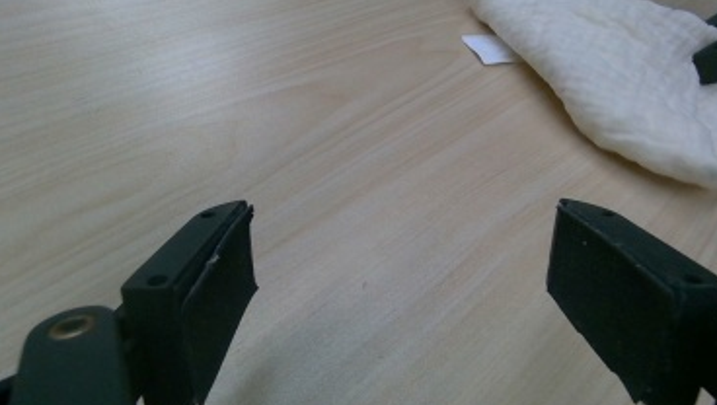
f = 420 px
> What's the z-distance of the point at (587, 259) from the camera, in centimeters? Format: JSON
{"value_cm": 8.3}
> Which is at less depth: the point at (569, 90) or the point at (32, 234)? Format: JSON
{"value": "point at (32, 234)"}
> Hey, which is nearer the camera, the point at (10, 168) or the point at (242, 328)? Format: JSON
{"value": "point at (242, 328)"}
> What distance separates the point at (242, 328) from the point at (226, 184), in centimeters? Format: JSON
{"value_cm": 5.9}
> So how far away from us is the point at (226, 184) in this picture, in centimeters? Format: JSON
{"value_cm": 16.7}
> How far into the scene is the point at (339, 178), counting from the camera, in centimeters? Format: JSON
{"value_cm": 17.5}
